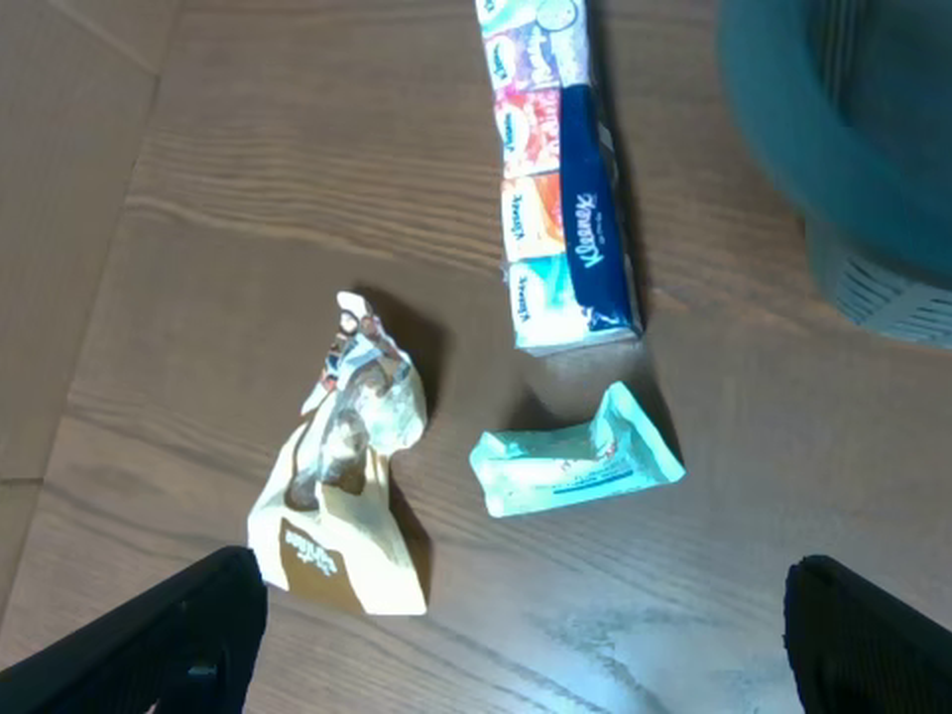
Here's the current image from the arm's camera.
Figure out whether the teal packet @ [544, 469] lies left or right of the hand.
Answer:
Right, no doubt.
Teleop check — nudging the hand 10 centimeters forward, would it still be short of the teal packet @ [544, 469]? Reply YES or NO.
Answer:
YES
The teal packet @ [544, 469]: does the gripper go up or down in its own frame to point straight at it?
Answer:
The gripper should go down.
